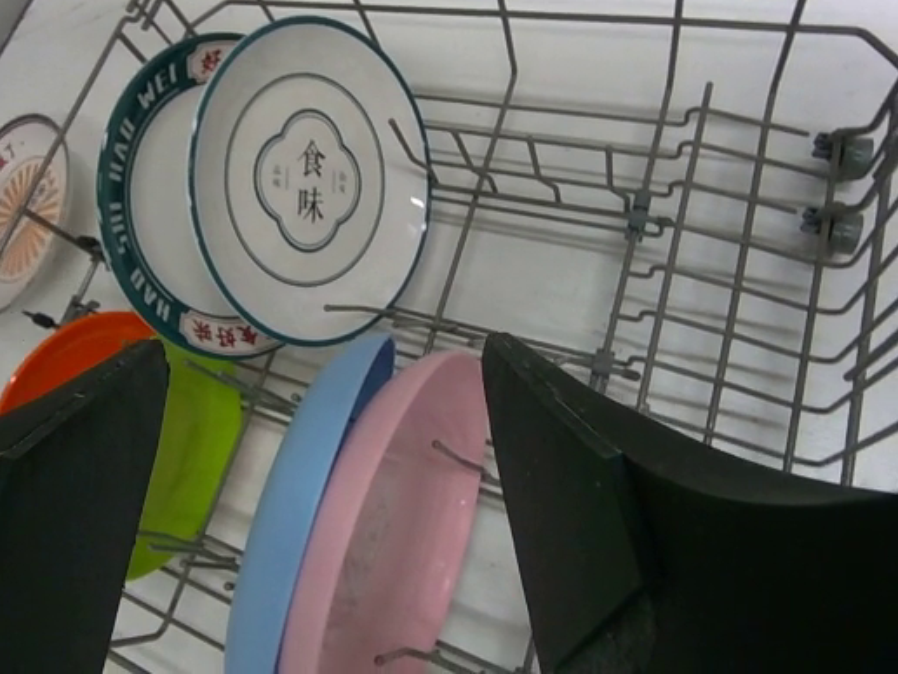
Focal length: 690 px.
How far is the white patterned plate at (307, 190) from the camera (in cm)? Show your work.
True span ≈ 19.2 cm
Opposite edges: (309, 16), (309, 343)
Span in the image = 343 − 16 = 327 px
Distance = focal length × true span / span in the image = 690 × 19.2 / 327 = 40.5 cm
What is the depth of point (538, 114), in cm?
51.4
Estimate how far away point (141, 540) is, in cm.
40.5
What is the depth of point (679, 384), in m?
0.414
